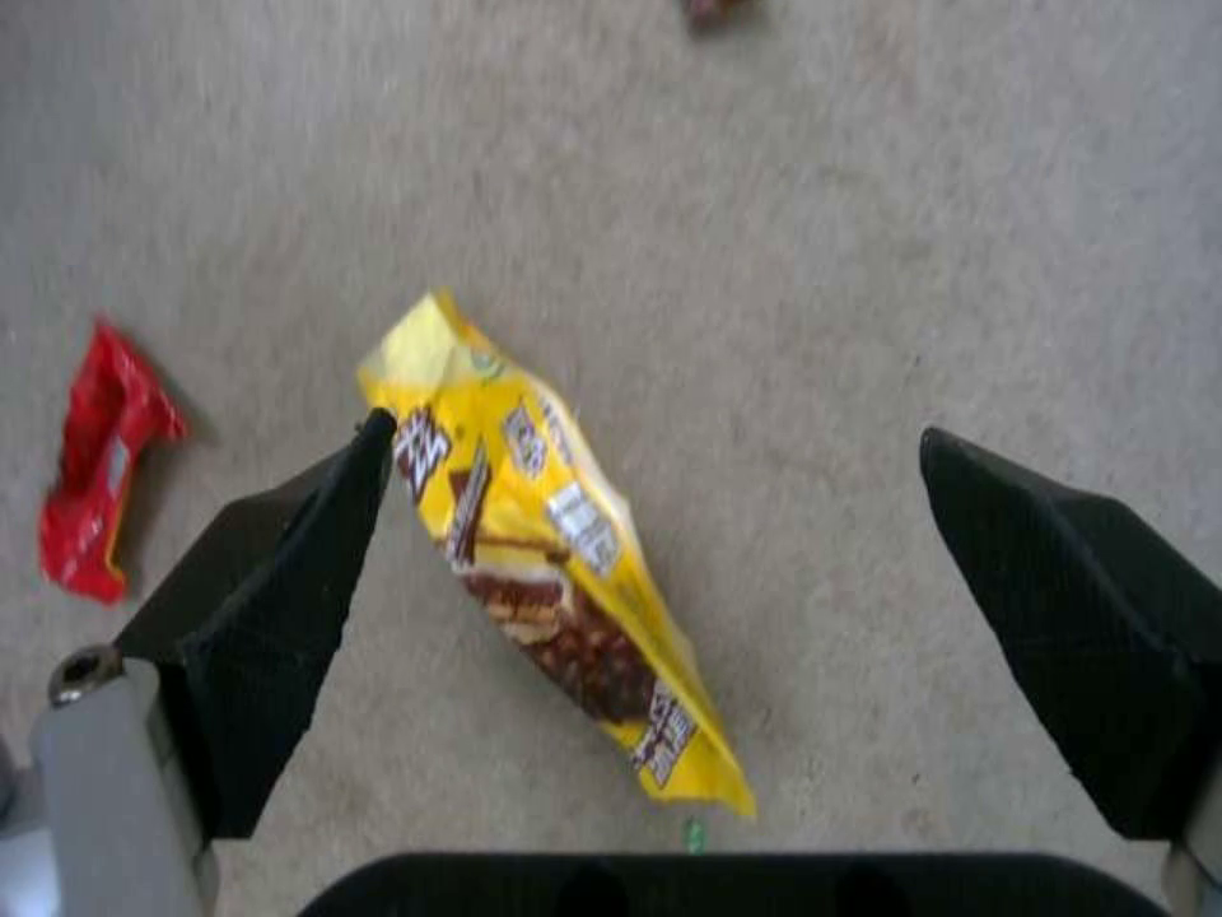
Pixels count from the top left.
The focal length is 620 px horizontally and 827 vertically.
### the yellow wrapper how wide
A rough figure will do.
Somewhere near 6 cm.

### Judging from the image, how far is the yellow wrapper from the red packet? A rough figure will do.
My estimate is 15 cm.

### How far away does the yellow wrapper sit from the point where this was shot? A rough figure will do.
Maybe 24 cm.

